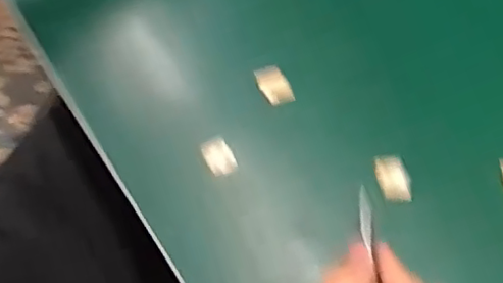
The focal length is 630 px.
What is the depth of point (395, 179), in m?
0.371
